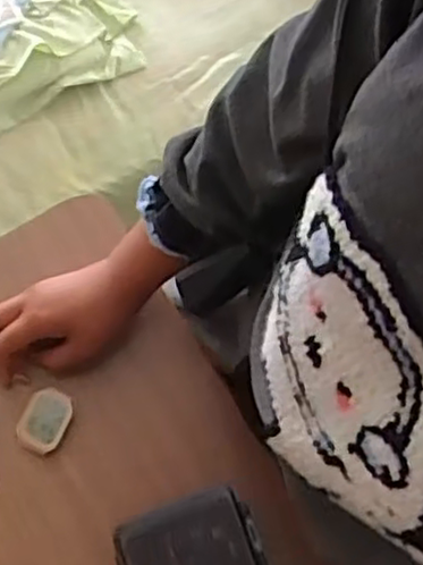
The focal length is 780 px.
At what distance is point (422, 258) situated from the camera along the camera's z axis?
0.894ft

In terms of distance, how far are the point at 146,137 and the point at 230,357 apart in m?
0.552

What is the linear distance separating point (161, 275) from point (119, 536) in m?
0.193

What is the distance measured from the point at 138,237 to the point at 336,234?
33.0 cm

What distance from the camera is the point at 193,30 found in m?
1.155

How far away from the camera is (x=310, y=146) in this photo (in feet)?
1.427

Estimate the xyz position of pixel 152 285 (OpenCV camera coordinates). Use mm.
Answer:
(-47, 1, 628)

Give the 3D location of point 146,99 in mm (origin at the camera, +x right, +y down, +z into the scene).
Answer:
(-94, -266, 1114)

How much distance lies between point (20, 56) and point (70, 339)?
0.565m

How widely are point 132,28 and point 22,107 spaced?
21.2 cm

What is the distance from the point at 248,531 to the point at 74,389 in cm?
17.8

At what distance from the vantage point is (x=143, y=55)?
1.123m

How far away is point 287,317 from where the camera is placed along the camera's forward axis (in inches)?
14.41

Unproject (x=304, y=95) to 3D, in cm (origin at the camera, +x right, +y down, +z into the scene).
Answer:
(5.1, -10.1, 41.9)

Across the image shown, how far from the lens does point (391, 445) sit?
30.8 cm

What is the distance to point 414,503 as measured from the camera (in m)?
0.305

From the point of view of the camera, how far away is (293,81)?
1.396ft

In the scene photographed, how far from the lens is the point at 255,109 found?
18.49 inches
